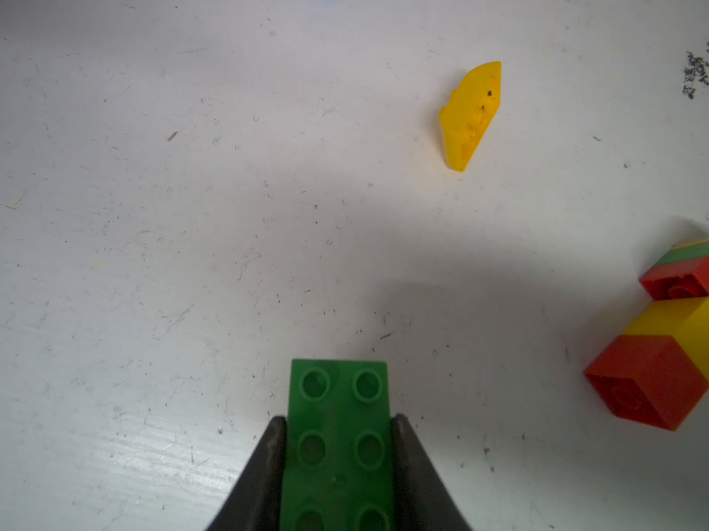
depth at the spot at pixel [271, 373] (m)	0.18
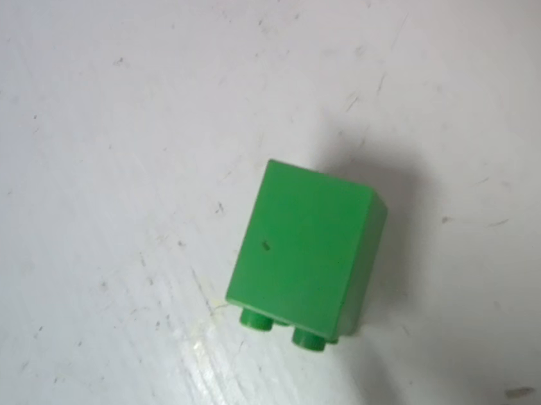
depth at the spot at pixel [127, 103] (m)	0.18
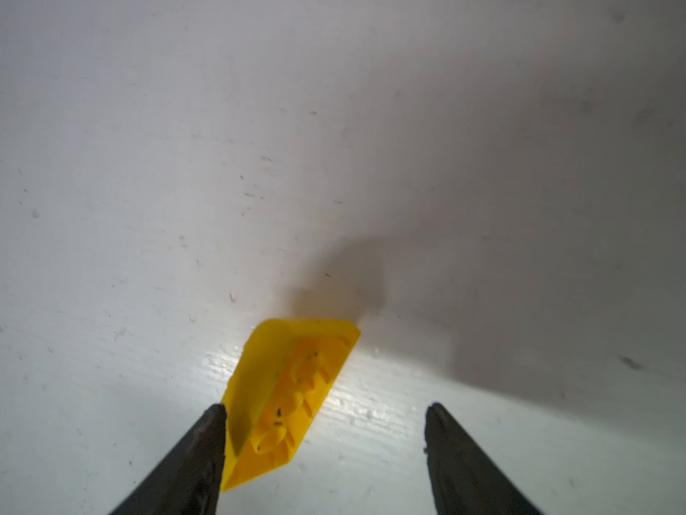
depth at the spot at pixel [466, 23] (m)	0.09
